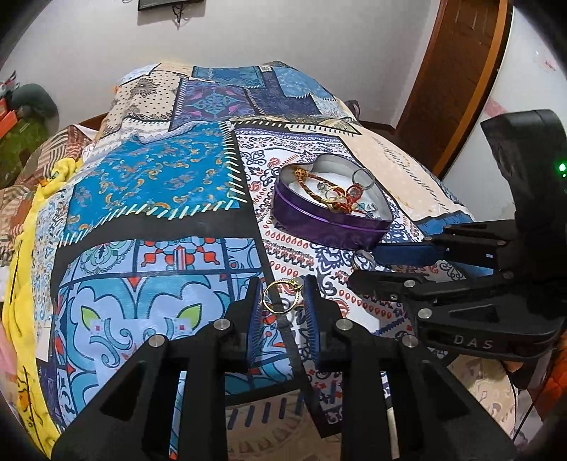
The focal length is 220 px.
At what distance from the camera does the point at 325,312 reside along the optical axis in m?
0.088

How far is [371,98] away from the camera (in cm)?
165.5

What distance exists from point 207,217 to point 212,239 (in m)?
0.024

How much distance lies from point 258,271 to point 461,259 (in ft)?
0.501

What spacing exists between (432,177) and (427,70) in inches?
76.80

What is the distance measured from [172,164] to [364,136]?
0.337 metres

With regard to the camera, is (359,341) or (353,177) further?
(353,177)

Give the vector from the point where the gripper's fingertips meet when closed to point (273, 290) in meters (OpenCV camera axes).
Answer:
(-0.007, 0.009, 0.020)

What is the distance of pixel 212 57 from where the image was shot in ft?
3.304

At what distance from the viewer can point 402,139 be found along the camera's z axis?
1.851 m

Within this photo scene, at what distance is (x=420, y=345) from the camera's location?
0.060 meters

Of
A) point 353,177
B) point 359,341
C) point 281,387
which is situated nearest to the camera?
point 359,341

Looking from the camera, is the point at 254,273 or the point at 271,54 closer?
the point at 254,273

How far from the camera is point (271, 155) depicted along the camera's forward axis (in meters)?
0.243

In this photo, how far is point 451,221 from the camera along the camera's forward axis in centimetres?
23.1

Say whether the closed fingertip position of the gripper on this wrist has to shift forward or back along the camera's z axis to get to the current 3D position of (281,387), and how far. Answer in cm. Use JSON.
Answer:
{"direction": "back", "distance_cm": 2.8}

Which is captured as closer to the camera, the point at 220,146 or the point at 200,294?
the point at 200,294

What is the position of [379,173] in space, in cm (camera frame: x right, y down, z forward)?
(13.5, -7.8, 28.3)

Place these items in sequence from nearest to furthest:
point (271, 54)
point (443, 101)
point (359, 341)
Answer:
point (359, 341) < point (271, 54) < point (443, 101)

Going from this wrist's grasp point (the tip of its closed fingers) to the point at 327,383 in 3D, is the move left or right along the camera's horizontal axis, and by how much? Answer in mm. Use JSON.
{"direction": "right", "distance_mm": 26}

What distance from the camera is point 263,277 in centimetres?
15.6

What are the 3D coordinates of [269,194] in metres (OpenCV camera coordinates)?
(-0.015, -0.033, 0.209)

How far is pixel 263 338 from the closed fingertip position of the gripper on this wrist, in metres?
0.038

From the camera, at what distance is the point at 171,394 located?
0.052m

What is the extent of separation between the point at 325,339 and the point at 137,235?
0.148 metres

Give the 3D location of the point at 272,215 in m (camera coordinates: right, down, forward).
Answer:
(-0.010, -0.012, 0.195)

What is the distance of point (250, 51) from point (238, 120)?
1.249 meters
